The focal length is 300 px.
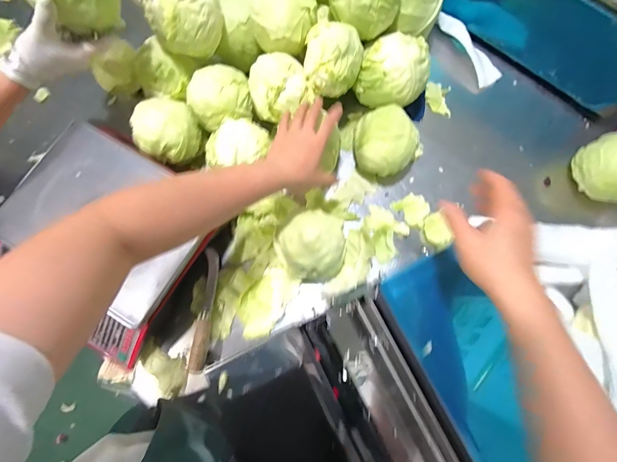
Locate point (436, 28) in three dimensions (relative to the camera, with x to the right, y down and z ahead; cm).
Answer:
(26.9, -42.7, 62.9)

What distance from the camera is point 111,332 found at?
0.470 metres

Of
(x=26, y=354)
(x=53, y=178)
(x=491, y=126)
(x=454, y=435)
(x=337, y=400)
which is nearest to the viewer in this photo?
(x=26, y=354)

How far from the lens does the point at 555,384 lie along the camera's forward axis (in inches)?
9.14

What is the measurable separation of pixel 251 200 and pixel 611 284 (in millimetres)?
556

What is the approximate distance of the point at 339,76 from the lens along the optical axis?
0.485 m

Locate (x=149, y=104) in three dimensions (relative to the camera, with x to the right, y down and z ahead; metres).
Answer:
(-0.274, -0.217, 0.514)

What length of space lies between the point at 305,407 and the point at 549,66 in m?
0.772

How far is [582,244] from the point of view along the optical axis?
1.681 ft

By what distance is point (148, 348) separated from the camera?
51.0cm

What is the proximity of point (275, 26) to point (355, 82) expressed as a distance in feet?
0.518

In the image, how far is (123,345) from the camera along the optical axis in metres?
0.468

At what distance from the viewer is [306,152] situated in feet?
1.418

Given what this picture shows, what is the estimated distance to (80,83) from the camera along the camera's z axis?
57.3 centimetres

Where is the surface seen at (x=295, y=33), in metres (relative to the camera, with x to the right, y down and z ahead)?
(-0.022, -0.321, 0.486)

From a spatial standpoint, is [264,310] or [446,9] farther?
[446,9]

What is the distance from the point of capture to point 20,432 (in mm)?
158

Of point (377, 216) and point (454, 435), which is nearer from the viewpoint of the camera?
point (454, 435)

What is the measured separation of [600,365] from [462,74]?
1.819ft

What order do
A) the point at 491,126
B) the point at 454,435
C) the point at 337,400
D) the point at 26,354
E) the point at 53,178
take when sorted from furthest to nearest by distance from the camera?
the point at 491,126 → the point at 53,178 → the point at 337,400 → the point at 454,435 → the point at 26,354

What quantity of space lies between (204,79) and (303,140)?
8.58 inches

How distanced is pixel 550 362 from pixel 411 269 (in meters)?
0.169

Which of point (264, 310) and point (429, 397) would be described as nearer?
point (429, 397)
